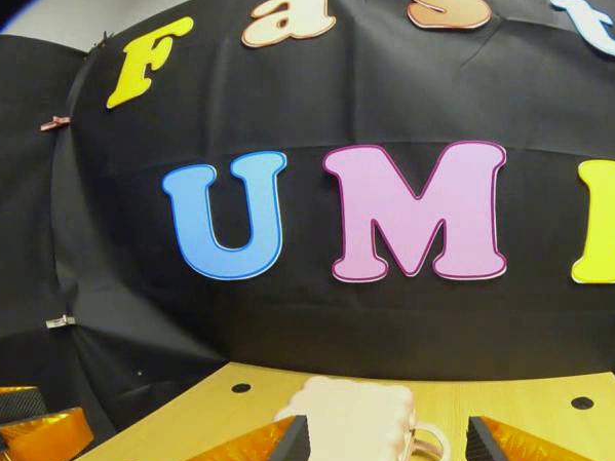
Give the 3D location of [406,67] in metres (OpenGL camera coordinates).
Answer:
(0.185, 0.409, -0.615)

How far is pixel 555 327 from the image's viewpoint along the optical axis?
1.791 ft

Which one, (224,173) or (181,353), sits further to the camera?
(181,353)

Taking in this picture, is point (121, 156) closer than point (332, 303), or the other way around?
point (332, 303)

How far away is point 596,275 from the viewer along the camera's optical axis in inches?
19.76

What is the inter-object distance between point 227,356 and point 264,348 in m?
0.16

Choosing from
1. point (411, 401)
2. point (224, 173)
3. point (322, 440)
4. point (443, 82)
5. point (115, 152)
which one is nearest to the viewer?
point (322, 440)

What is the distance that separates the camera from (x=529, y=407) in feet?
1.64

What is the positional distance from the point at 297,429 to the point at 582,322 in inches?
29.28

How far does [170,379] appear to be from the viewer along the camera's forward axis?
32.95 inches

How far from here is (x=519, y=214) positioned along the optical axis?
0.56 metres

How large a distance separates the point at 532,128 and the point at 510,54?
0.720 feet

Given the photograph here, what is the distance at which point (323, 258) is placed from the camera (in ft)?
2.25

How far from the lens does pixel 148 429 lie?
571 mm

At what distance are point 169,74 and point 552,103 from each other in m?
0.93

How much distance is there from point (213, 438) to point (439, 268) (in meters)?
0.63

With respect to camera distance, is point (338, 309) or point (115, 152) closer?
point (338, 309)

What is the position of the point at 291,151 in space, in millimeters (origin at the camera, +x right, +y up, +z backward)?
(-39, 187, -676)

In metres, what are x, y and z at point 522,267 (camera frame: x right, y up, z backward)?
(0.429, -0.074, -0.562)

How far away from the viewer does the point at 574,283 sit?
0.52 metres

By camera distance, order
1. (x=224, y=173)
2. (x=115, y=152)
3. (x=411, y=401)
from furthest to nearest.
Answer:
(x=115, y=152) > (x=224, y=173) > (x=411, y=401)

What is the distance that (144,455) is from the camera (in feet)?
1.56

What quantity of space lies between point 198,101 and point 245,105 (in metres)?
0.14
